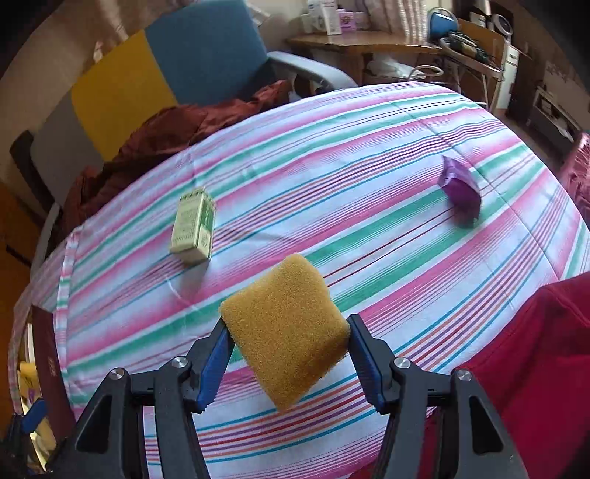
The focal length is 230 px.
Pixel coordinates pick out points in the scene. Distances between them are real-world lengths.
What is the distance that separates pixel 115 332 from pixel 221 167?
249mm

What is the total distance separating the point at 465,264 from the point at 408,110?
0.874 ft

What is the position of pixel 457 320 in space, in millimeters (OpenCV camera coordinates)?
(131, 49, 137)

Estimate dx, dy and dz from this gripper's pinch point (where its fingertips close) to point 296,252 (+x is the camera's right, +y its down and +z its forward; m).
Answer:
(0.005, -0.041, 0.067)

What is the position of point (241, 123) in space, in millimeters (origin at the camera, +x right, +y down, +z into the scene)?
(-80, -222, 323)

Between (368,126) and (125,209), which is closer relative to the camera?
(368,126)

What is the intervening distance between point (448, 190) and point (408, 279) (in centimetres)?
9.7

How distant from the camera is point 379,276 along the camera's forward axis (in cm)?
17.0

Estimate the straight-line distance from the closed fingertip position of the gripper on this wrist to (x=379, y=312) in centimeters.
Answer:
7.2

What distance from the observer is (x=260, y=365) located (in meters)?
0.099

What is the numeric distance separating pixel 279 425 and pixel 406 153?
0.303m

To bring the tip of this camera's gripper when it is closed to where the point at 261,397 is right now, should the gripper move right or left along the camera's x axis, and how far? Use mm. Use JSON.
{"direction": "left", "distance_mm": 22}

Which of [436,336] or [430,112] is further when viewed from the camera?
[430,112]

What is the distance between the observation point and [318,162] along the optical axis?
24.1 centimetres

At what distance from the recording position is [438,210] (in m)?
0.184

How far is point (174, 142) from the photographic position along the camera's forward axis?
0.381m

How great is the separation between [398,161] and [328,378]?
231 millimetres

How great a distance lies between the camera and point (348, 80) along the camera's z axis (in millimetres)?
393

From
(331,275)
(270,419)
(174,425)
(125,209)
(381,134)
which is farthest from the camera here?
(125,209)

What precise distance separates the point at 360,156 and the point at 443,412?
25.3 cm

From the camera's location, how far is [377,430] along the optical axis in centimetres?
11.5

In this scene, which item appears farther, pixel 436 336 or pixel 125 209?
pixel 125 209

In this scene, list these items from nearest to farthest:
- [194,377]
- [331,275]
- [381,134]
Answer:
[194,377]
[331,275]
[381,134]

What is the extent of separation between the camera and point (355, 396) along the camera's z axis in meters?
0.132

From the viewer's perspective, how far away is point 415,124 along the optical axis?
249mm

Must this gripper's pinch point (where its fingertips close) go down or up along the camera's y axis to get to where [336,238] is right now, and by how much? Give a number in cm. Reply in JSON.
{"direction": "up", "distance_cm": 5.3}

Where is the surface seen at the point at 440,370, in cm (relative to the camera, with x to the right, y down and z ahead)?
(11.0, 8.2, 12.4)
